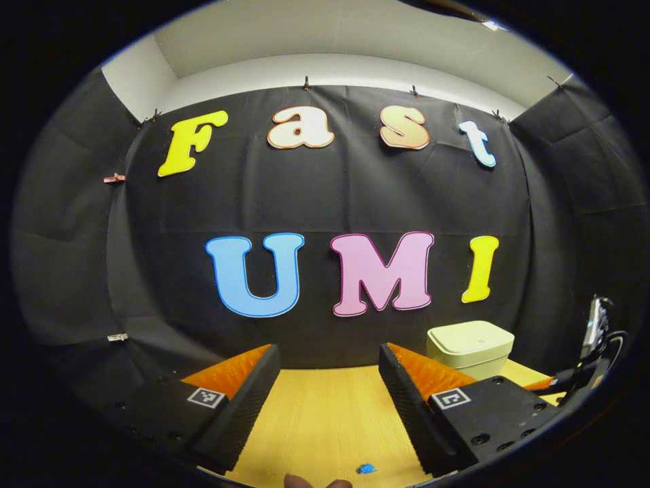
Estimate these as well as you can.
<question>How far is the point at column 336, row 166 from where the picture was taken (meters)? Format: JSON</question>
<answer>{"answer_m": 0.687}</answer>
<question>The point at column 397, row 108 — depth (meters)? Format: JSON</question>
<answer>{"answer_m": 0.699}</answer>
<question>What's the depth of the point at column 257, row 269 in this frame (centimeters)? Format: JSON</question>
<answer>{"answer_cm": 66.8}</answer>
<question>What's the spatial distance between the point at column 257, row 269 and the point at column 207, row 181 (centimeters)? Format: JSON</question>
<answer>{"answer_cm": 40.3}</answer>
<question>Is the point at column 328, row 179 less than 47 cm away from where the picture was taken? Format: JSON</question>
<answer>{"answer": false}</answer>
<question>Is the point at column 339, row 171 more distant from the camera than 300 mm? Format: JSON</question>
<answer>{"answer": true}</answer>
